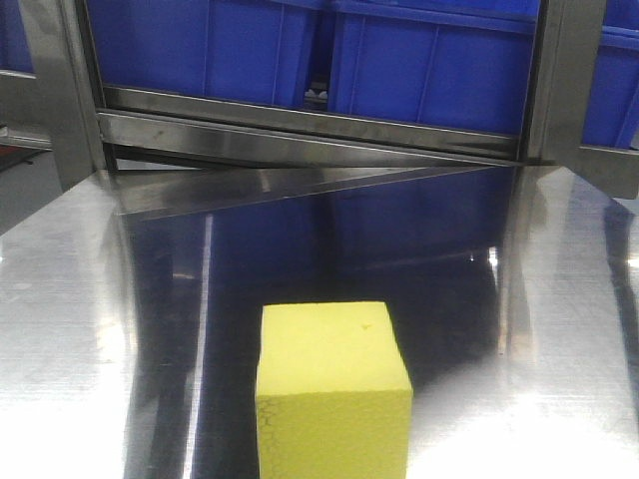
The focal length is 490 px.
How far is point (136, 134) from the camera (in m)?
0.656
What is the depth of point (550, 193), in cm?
66.8
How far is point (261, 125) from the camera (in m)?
0.692
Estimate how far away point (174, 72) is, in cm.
70.3
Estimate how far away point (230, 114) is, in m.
0.687
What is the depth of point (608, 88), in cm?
69.6
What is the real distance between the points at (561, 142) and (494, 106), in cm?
11.0
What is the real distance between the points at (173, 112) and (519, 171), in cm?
49.2
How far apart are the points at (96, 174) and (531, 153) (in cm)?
58.9
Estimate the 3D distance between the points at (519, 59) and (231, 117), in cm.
41.0
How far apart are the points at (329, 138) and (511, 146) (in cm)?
25.7
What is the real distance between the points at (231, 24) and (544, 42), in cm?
40.8
